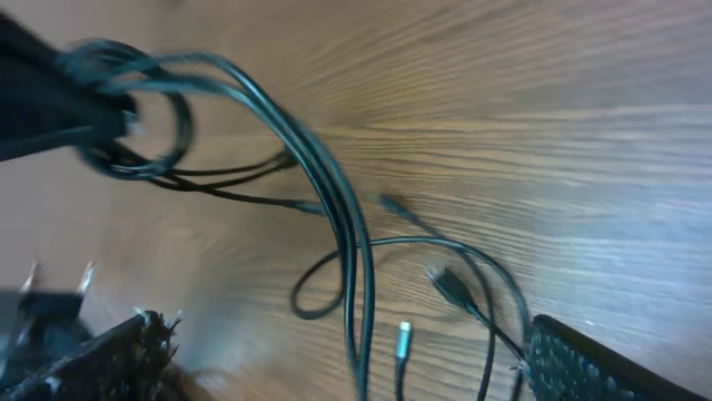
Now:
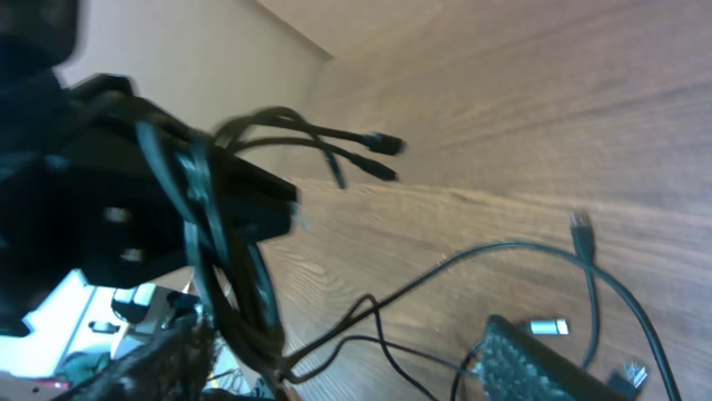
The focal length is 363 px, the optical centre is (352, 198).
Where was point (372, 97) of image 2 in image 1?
[229, 43]
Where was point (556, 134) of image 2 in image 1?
[401, 61]
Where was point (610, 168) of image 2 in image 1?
[445, 88]
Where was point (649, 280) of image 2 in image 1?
[477, 182]
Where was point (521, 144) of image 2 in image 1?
[372, 74]
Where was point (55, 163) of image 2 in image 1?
moved
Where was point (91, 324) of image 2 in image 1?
out of view
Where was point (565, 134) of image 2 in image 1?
[408, 60]
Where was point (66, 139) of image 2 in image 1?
moved
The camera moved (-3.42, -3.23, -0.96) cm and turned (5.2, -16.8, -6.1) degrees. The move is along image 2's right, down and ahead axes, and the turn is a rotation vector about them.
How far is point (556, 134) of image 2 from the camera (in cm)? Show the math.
Same point in image 1: (401, 61)
Lens distortion: small
Corrected for the turn = (401, 61) rotated by (-5.2, 16.8, 6.1) degrees = (528, 99)
Disparity in y = 99 - 134 = -35 px
Pixels from centre = 99 - 198 = -99 px
Depth = (focal length * move down - pixels from centre * move ahead) / disparity = (363 * (-3.23) - (-99) * (-0.96)) / (-35) = (-1172.49 - 95.04) / (-35) = -1267.53 / (-35) = 36.2 cm
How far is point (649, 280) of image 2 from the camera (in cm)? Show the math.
Same point in image 1: (477, 182)
Lens distortion: small
Corrected for the turn = (477, 182) rotated by (-5.2, 16.8, 6.1) degrees = (613, 237)
Disparity in y = 237 - 280 = -43 px
Pixels from centre = 237 - 198 = 39 px
Depth = (focal length * move down - pixels from centre * move ahead) / disparity = (363 * (-3.23) - 39 * (-0.96)) / (-43) = (-1172.49 - (-37.44)) / (-43) = -1135.05 / (-43) = 26.4 cm
